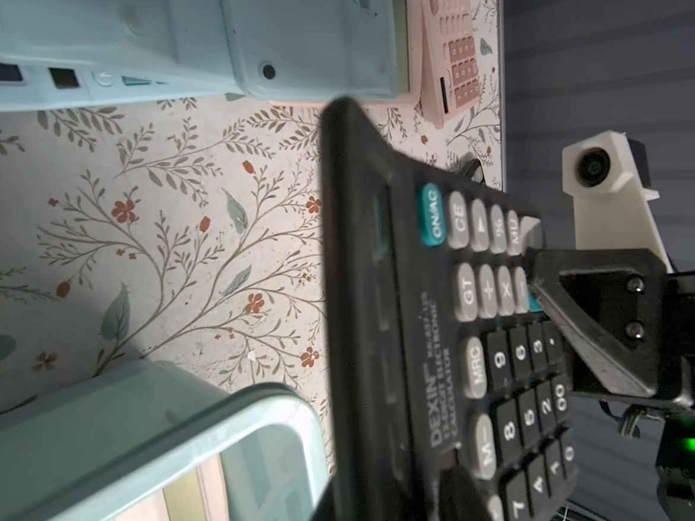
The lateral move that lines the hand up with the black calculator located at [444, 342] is 1.3 cm to the right.
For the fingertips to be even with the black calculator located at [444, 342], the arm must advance 2.2 cm.
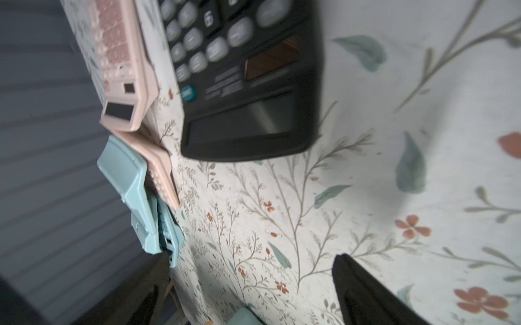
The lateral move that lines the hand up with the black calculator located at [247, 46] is 0.4 cm to the left.
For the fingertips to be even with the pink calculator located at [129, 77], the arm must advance 16.0 cm.
